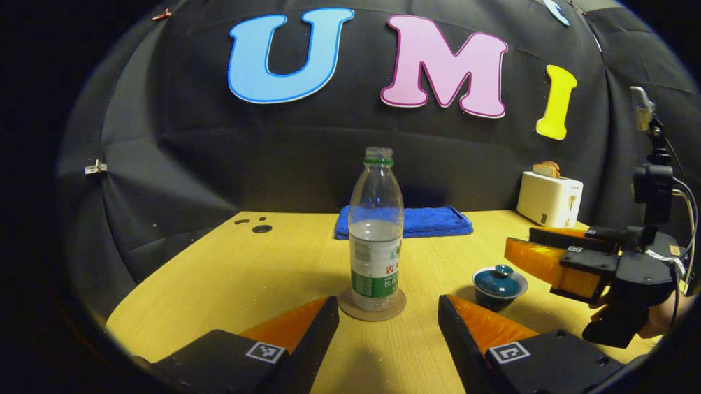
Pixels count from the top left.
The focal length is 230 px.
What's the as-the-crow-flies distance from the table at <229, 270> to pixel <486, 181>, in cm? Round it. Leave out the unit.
69
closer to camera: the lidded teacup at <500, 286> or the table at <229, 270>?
lidded teacup
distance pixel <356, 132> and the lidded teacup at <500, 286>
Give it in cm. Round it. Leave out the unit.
45
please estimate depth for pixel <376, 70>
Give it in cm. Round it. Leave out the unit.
44
